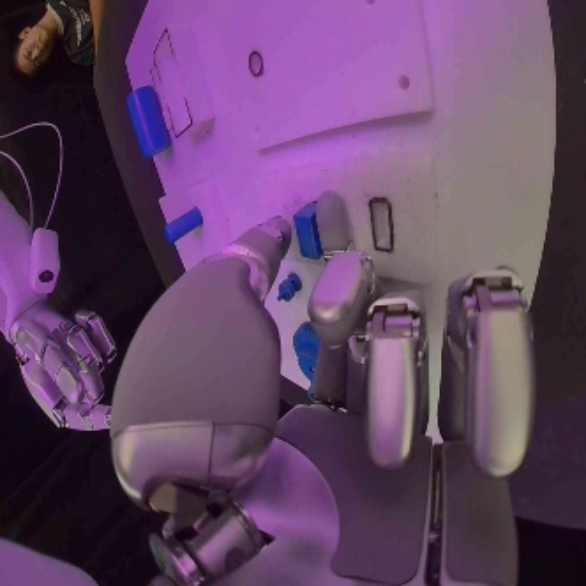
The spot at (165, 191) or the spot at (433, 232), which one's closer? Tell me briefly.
The closer one is the spot at (433, 232).
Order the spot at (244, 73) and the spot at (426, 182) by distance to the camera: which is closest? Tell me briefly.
It looks like the spot at (426, 182) is nearer.
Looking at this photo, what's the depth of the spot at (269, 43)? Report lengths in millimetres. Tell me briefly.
It's about 101 mm away.
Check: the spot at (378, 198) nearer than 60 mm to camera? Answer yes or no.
No
